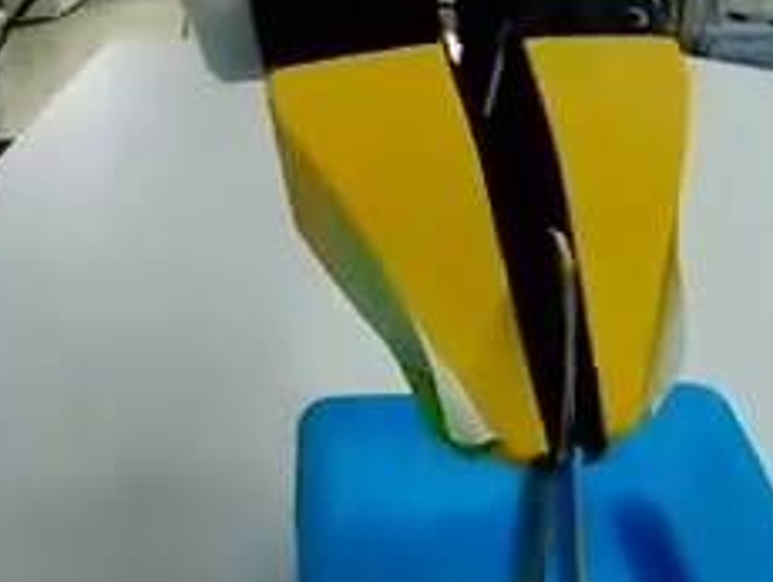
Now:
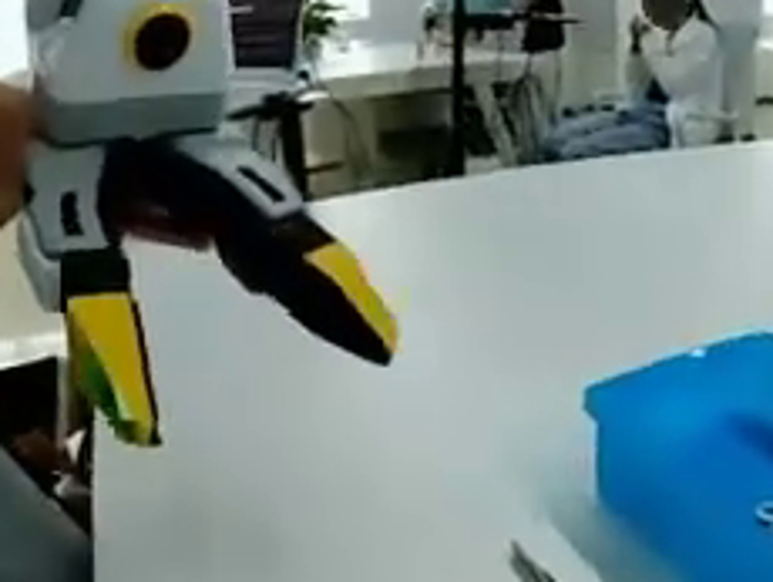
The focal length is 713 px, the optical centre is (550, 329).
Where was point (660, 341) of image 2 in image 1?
hidden
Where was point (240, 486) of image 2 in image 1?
out of view
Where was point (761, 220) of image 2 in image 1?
out of view
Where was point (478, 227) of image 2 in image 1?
hidden
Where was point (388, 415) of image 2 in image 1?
[184, 321]
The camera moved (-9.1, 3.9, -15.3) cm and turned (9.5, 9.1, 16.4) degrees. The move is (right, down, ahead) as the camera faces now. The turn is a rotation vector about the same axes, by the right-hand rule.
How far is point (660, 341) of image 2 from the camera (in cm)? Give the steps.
In image 1: hidden, so can't triangulate
Depth ≈ 47.0 cm
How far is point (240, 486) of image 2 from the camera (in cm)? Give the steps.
In image 1: out of view, so can't triangulate
Depth ≈ 32.7 cm
